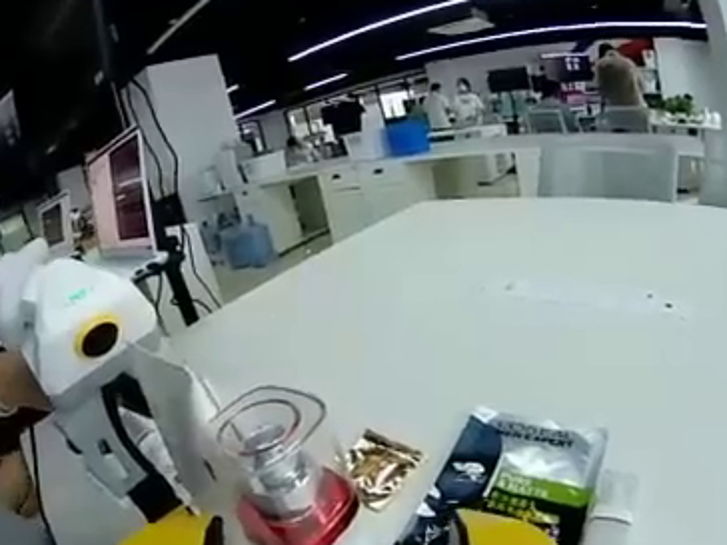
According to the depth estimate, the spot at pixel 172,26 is 3.44 m from the camera.
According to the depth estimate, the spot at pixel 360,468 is 0.31 m from the camera.
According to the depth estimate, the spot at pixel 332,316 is 0.60 m from the camera.
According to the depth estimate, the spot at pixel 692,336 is 0.35 m from the camera.
